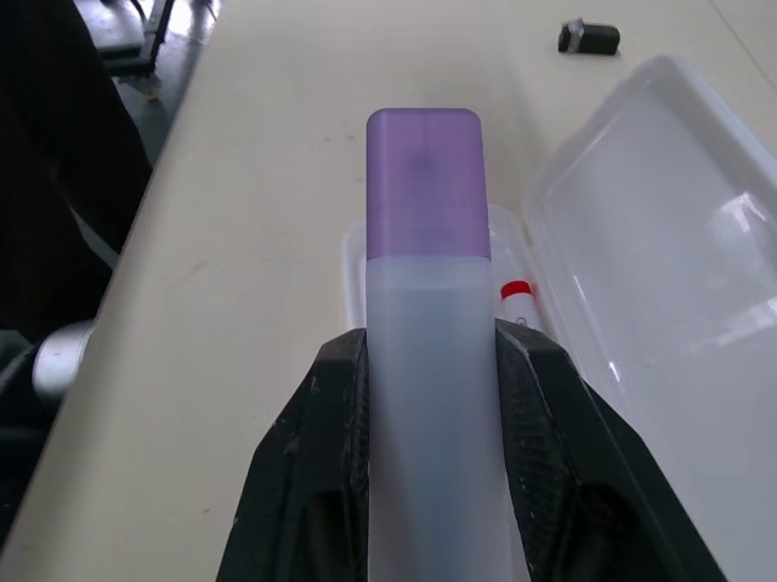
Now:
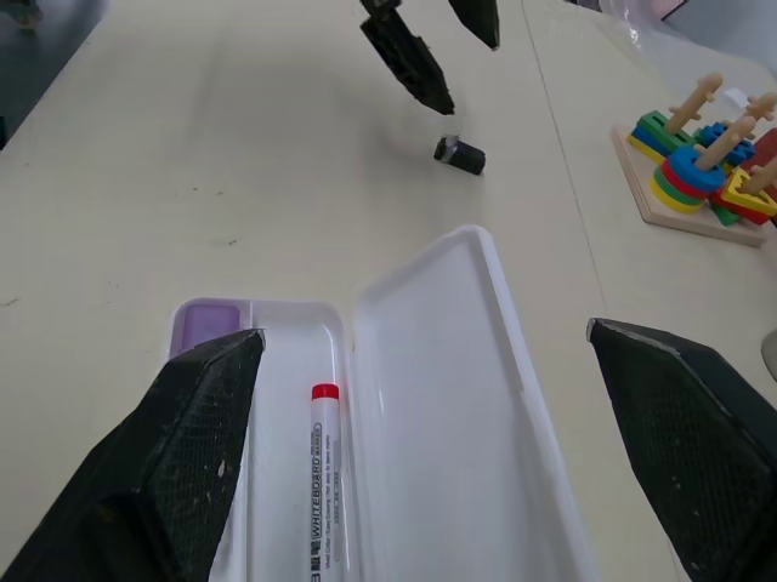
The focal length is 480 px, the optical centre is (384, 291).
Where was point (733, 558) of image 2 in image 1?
on the gripper
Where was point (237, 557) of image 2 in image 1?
hidden
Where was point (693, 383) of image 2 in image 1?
on the gripper
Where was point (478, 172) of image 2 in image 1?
[614, 52]
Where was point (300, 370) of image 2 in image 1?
hidden
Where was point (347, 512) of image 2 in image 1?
hidden
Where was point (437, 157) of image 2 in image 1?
[563, 48]
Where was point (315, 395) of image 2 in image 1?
[505, 294]
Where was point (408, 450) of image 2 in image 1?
[626, 315]
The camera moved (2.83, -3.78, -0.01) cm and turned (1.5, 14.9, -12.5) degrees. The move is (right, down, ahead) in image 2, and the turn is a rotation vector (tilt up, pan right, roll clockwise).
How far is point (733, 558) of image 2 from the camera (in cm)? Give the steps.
Match in image 1: it moves with the camera, so can't triangulate
Depth by eye ≈ 6.1 cm
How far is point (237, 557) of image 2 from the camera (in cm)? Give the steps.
Match in image 1: hidden, so can't triangulate
Depth by eye ≈ 18.9 cm
